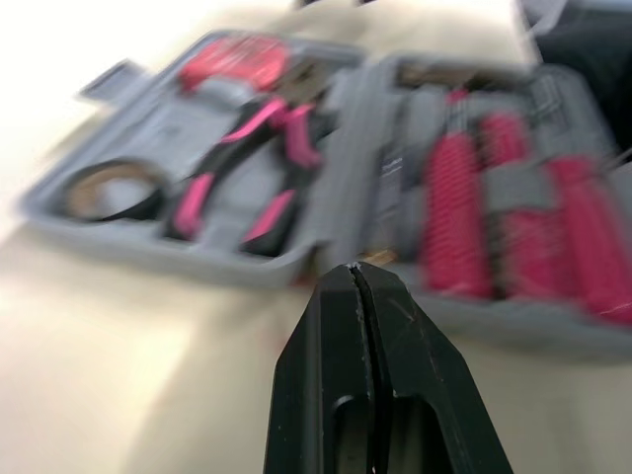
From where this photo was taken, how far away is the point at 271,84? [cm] The point at 271,84 sits about 22.5 cm away.
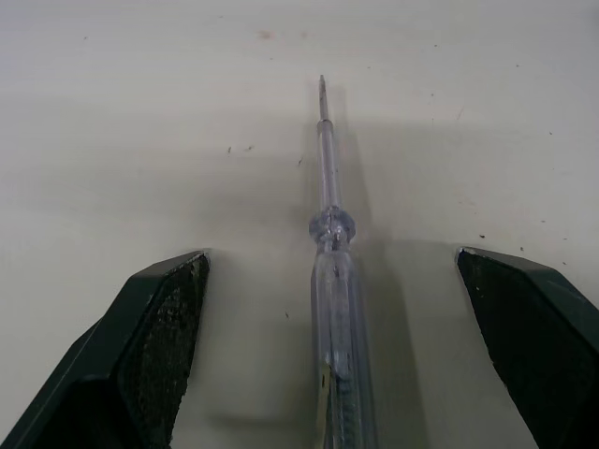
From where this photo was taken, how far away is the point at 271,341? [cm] The point at 271,341 sits about 9.6 cm away.
